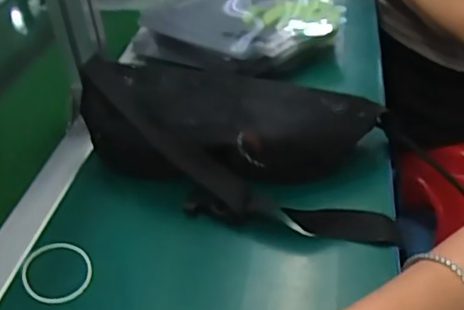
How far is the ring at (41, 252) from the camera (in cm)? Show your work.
Opposite edges: (20, 273), (92, 273)
Real span ≈ 5.6 cm
Apparent span = 92 - 20 = 72 px
Focal length ≈ 580 px
Distance from the camera = focal length × real span / apparent span = 580 × 5.6 / 72 = 45.1 cm
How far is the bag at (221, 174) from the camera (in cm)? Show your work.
Opposite edges: (84, 66), (398, 243)
Real span ≈ 32.4 cm
Apparent span = √((398 - 84)² + (243 - 66)²) = 360 px
Distance from the camera = focal length × real span / apparent span = 580 × 32.4 / 360 = 52.2 cm
